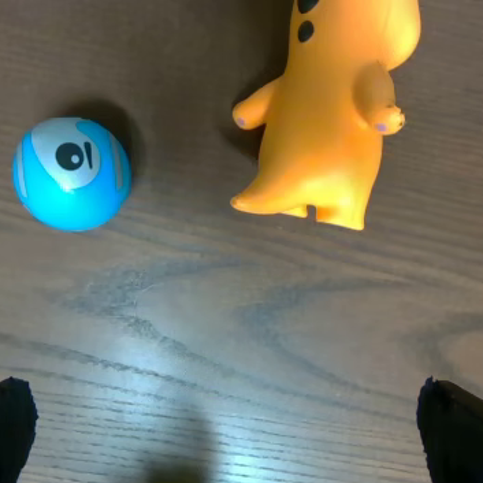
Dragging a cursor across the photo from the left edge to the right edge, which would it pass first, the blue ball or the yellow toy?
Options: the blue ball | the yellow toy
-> the blue ball
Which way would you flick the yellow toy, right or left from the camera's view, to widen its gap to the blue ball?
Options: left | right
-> right
